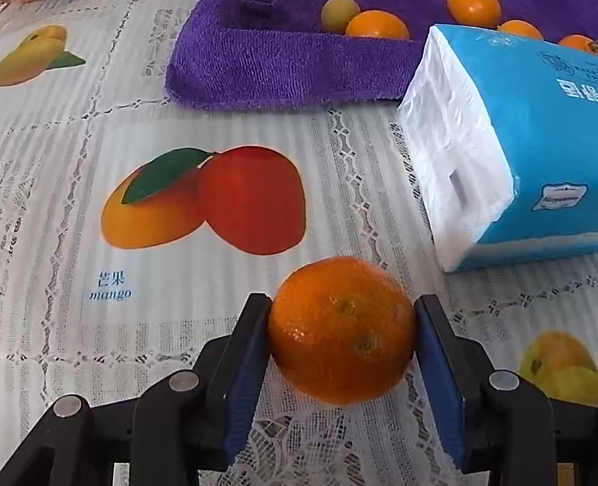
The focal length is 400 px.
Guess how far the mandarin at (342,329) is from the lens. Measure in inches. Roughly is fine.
4
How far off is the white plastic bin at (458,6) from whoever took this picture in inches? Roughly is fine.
not visible
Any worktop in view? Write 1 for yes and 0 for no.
1
